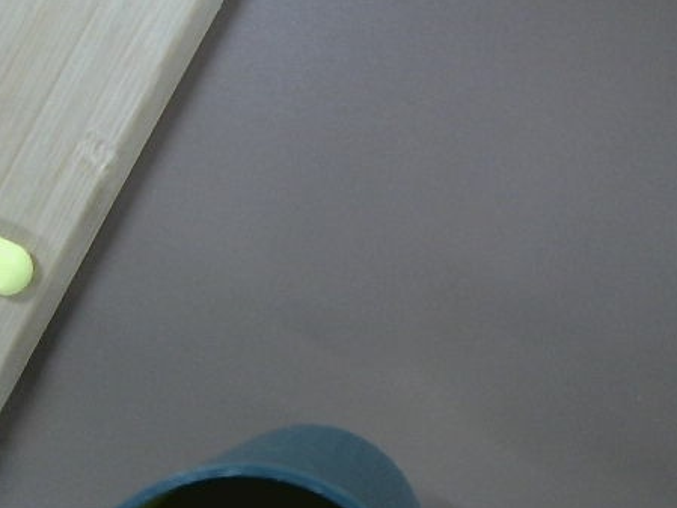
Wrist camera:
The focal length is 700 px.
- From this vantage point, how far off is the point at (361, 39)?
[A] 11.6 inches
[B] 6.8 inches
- [A]
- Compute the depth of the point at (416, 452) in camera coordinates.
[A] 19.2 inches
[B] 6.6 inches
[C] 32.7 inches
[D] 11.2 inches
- [D]
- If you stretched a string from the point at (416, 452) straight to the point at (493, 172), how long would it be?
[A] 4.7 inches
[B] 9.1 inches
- [A]
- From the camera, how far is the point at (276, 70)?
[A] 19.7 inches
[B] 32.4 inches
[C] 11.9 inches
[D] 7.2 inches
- [C]
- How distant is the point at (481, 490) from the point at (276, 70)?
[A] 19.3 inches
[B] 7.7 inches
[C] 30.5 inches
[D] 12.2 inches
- [B]
